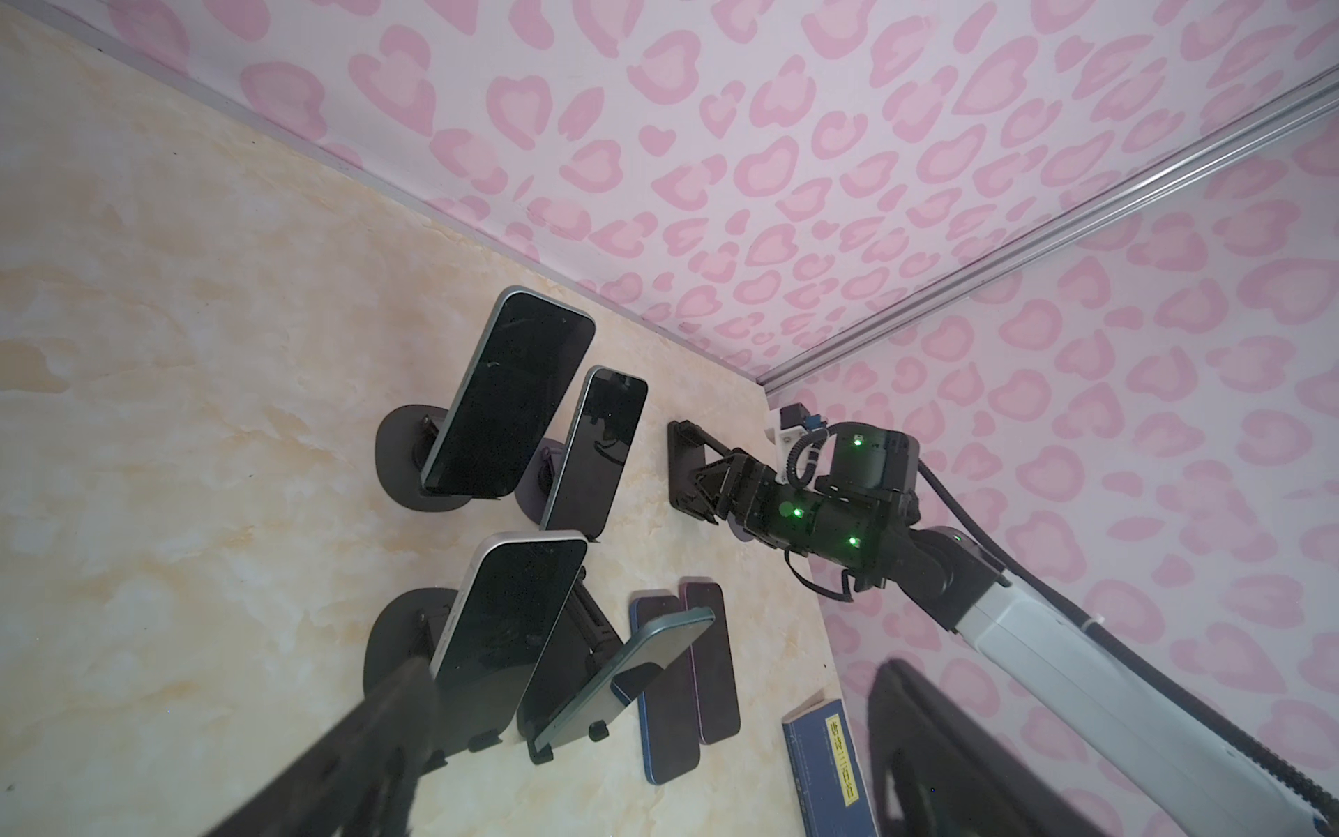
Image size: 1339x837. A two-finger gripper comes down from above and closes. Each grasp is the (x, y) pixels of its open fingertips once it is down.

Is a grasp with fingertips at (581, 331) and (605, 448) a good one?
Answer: No

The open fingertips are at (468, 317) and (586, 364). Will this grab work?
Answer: Yes

